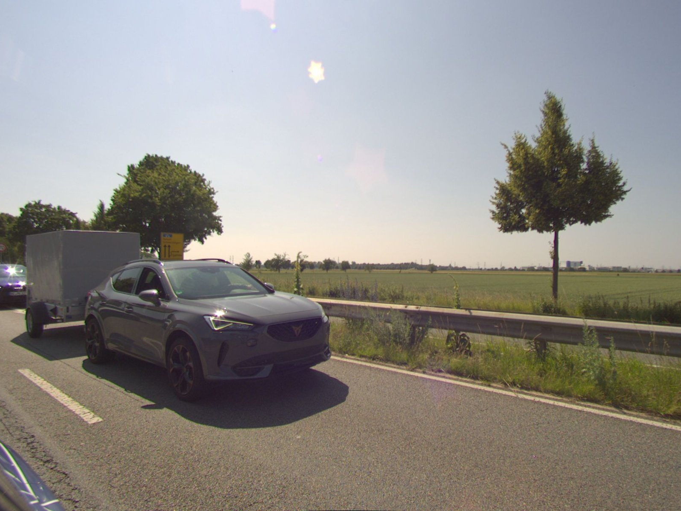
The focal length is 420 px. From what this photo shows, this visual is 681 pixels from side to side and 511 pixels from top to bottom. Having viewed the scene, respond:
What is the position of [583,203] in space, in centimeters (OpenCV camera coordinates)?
(1033, -215, 1776)

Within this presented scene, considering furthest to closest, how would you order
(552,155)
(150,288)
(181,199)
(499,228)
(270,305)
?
(181,199), (499,228), (552,155), (150,288), (270,305)

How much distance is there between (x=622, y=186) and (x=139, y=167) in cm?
4176

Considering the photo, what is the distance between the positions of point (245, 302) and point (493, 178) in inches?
708

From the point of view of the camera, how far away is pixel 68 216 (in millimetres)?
73522

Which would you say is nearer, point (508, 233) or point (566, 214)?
point (566, 214)

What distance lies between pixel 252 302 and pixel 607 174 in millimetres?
18188

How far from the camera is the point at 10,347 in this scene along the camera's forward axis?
7688 mm

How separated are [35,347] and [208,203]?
37.9 m

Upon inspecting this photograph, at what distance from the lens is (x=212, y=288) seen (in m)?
6.62

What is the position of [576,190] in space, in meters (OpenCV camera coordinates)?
(10.01, -2.69, 17.76)

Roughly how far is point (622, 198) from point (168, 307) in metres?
18.4

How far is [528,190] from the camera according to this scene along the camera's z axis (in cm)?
1856

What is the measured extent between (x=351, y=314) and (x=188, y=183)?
124ft

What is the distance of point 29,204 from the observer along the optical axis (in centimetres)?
7104

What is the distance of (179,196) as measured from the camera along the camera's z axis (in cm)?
4490

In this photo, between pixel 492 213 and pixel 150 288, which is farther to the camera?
pixel 492 213

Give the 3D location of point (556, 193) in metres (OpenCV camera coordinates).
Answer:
(8.86, -2.45, 17.23)

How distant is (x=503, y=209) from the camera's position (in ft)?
67.5

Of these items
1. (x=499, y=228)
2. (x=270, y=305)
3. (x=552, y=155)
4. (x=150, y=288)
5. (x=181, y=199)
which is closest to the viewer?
(x=270, y=305)

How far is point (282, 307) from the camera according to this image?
4.91m

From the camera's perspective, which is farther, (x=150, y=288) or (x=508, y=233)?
(x=508, y=233)

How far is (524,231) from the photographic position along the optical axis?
1989 centimetres
